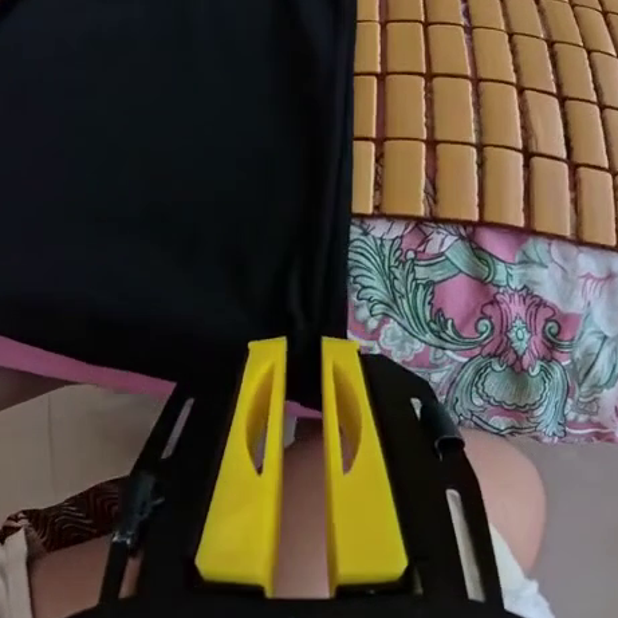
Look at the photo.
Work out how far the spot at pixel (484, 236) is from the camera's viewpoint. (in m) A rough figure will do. 0.18
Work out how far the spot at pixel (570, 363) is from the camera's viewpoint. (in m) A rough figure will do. 0.17
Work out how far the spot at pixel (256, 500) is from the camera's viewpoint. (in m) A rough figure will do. 0.07
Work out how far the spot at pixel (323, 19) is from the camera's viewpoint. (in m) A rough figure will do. 0.19
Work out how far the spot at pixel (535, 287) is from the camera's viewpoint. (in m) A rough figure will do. 0.17
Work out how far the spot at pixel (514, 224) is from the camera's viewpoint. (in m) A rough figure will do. 0.17
